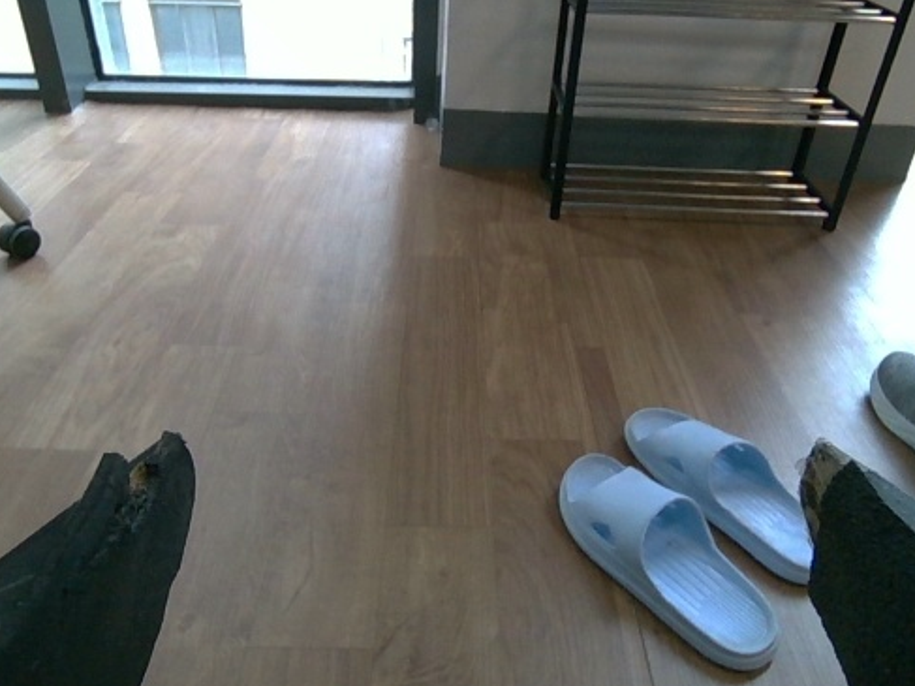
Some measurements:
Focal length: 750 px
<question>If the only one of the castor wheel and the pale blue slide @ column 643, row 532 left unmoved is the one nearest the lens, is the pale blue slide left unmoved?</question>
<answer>Yes</answer>
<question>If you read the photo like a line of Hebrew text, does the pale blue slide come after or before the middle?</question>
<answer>Before</answer>
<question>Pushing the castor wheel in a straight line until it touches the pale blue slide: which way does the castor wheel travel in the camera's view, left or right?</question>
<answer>Right</answer>
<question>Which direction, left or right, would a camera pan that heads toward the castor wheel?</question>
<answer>Left</answer>
